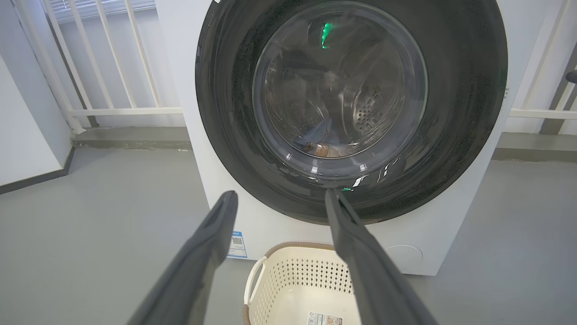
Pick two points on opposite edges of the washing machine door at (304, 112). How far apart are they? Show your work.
Real size ~ 45.0 cm
Edge pixels: (199, 112), (498, 112)
Apparent size = 498 - 199 = 299 px
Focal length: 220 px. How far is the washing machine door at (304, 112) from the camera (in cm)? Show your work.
Depth = focal length * real size / apparent size = 220 * 45.0 / 299 = 33.1 cm
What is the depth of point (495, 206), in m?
0.756
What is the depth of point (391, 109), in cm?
37.0
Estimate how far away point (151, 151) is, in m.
1.214
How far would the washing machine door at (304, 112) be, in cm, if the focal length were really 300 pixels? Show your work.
Depth = focal length * real size / apparent size = 300 * 45.0 / 299 = 45.2 cm
